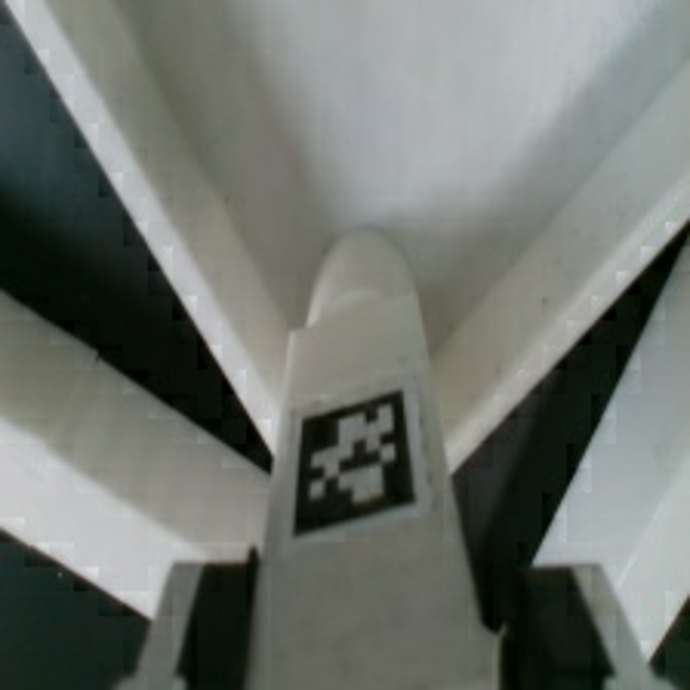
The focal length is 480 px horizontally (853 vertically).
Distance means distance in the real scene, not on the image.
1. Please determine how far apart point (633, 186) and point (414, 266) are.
My estimate is 0.058 meters.
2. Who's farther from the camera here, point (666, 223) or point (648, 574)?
Point (648, 574) is farther.
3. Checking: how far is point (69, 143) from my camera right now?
0.139 meters.
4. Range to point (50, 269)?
Approximately 0.149 meters.
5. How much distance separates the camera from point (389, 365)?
About 0.101 meters.
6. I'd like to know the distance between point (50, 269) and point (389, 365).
Somewhere around 0.112 meters.
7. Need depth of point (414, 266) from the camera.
It's 0.145 meters away.
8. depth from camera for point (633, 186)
About 0.126 meters.
